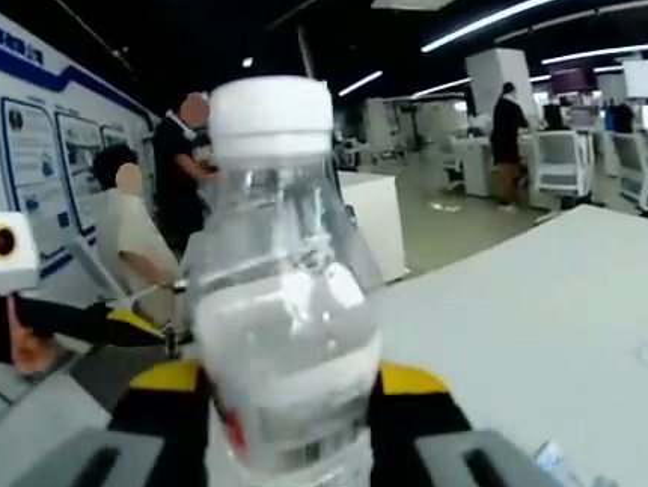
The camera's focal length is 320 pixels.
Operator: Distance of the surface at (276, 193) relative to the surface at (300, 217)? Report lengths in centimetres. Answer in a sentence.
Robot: They're about 0.8 centimeters apart.
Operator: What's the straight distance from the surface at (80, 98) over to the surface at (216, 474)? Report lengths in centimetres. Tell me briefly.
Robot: About 334.2 centimeters, straight-line.
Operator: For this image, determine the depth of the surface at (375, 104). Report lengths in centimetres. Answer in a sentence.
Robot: It's 515.6 centimeters away.
